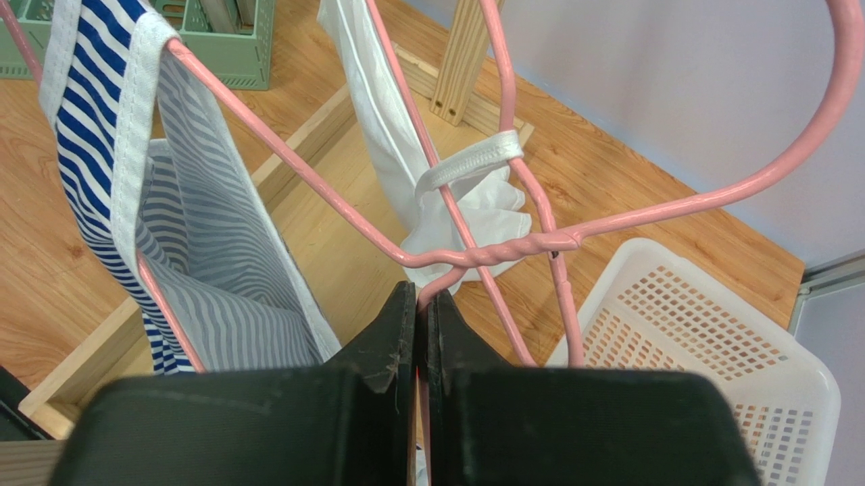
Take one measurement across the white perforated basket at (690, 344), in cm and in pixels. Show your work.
Real size: about 26.7 cm
Edge pixels: (595, 284), (833, 445)
Apparent size = sqrt((833 - 595)^2 + (445 - 284)^2) = 287 px
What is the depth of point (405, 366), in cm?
7.8
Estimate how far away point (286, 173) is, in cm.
52.3
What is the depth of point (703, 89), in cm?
55.7
